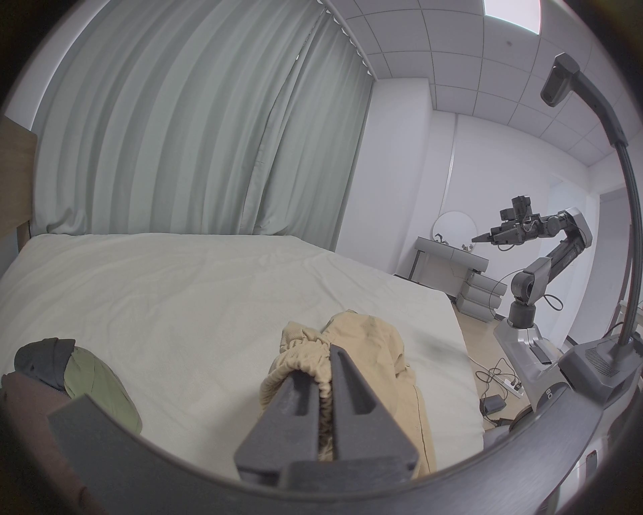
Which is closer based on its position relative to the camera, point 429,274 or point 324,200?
point 324,200

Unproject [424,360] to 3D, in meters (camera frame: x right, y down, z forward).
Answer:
(0.264, 0.261, 0.363)

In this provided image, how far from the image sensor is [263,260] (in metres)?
0.80

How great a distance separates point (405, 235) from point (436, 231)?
47.2cm

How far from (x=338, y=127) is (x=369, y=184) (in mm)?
765

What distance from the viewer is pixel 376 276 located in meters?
1.02

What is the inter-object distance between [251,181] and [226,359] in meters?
1.20

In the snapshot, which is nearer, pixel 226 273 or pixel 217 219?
pixel 226 273

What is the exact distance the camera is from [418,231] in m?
2.39

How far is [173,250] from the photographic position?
1.995 ft

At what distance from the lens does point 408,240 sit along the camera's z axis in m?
2.46

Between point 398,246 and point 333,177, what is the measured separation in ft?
3.90

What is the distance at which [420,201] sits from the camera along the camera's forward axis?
233.5 cm

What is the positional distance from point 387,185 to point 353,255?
96.6cm

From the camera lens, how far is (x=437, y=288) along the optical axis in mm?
2276

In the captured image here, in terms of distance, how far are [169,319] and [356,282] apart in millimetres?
730

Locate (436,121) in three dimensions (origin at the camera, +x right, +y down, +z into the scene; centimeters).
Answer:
(185.1, -217.6, 200.3)

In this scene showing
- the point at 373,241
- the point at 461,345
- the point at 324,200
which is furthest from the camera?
the point at 373,241

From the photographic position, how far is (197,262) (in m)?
0.58

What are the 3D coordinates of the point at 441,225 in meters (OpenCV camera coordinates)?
(1.734, -0.463, 2.186)

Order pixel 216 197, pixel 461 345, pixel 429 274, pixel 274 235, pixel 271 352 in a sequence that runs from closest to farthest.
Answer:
pixel 271 352, pixel 461 345, pixel 216 197, pixel 274 235, pixel 429 274

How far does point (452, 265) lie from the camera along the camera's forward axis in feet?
6.97

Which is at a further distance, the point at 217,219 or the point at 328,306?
the point at 217,219
